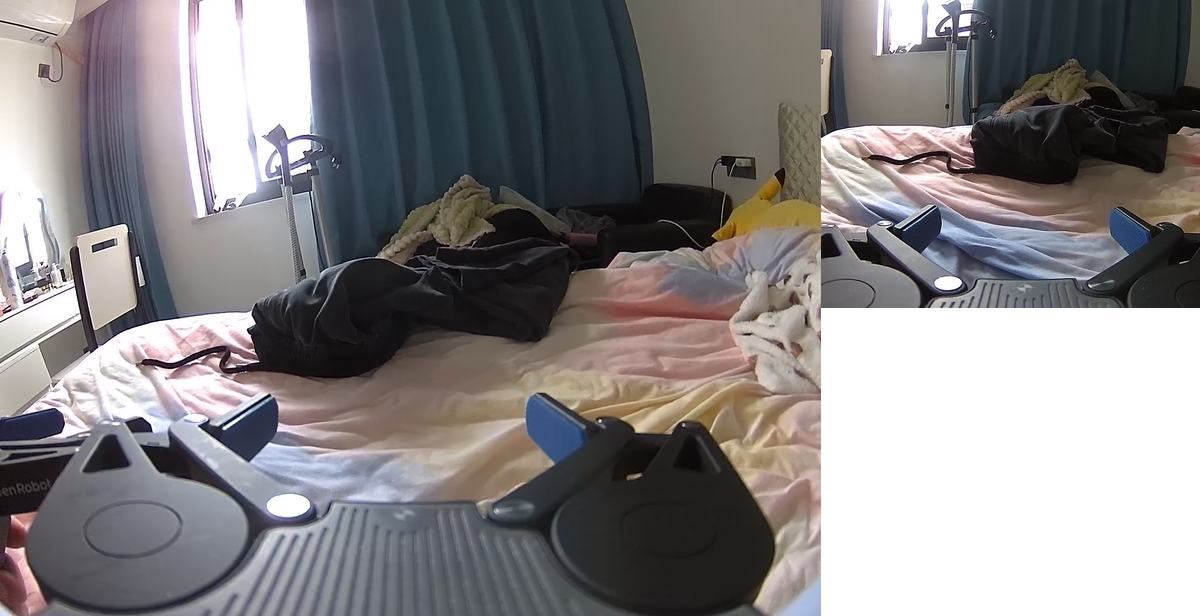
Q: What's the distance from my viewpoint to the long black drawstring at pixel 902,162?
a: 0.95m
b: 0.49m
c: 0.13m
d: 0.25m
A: b
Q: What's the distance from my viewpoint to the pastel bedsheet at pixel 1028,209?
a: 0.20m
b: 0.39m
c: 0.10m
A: b
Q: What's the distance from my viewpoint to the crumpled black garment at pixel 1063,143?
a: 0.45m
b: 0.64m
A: a
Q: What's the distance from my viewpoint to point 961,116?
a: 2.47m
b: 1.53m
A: b
